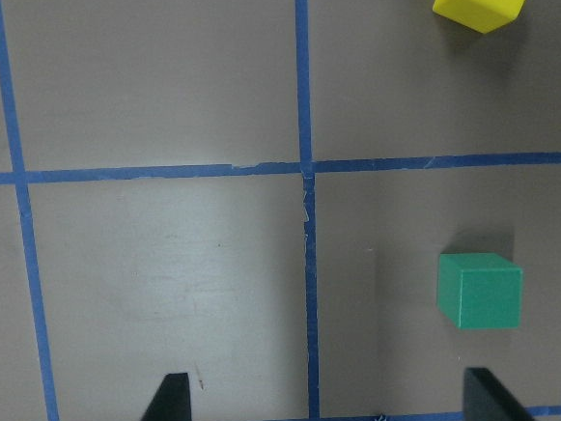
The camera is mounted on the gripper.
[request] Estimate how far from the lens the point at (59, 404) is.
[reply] The depth of the point at (59, 404) is 40.5 cm.
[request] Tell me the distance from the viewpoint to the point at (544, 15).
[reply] The photo places the point at (544, 15) at a depth of 35.3 cm.
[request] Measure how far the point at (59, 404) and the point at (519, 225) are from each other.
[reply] A string stretched from the point at (59, 404) to the point at (519, 225) would measure 43.8 cm.
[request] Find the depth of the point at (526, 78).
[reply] The estimated depth of the point at (526, 78) from the camera is 36.1 cm.
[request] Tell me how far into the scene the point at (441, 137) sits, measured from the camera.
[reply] From the lens, the point at (441, 137) is about 36.8 cm away.
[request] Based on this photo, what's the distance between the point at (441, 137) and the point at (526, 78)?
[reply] The real-world distance between the point at (441, 137) and the point at (526, 78) is approximately 8.2 cm.
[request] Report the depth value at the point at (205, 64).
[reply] From the lens, the point at (205, 64) is about 35.9 cm away.
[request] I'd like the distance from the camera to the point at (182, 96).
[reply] The distance from the camera to the point at (182, 96) is 36.2 cm.
